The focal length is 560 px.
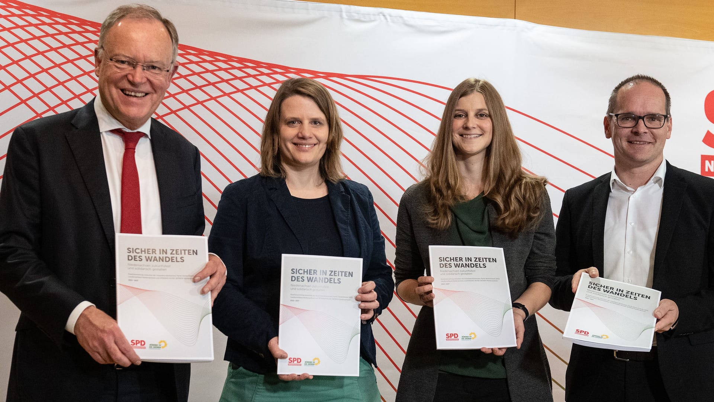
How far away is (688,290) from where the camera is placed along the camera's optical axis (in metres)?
2.26

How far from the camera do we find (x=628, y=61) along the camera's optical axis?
396cm

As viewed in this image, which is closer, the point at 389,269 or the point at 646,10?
the point at 389,269

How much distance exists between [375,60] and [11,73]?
2.17 metres

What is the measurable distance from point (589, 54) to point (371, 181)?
70.8 inches

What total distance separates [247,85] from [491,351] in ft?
7.39

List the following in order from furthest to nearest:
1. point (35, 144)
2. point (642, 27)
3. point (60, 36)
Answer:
point (642, 27) > point (60, 36) > point (35, 144)

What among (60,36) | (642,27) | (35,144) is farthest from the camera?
(642,27)

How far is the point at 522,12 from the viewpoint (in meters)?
3.94

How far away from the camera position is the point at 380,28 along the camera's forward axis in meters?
3.66

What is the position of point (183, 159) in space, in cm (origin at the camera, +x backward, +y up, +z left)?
(-205, 15, 64)

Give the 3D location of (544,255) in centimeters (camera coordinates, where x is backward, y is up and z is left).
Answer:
(-225, -22, -75)

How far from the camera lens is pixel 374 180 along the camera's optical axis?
3602mm

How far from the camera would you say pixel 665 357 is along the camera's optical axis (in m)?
2.19

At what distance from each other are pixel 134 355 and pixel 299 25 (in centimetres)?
250

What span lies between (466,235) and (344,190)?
51cm

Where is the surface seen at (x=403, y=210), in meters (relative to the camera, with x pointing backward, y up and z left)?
(-2.36, -0.04, -0.20)

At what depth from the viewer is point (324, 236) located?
2.08 metres

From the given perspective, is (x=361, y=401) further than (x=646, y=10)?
No

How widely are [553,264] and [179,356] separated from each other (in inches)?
57.9

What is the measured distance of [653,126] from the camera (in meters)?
2.43

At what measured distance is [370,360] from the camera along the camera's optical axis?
2109 mm

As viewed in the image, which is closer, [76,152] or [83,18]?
[76,152]
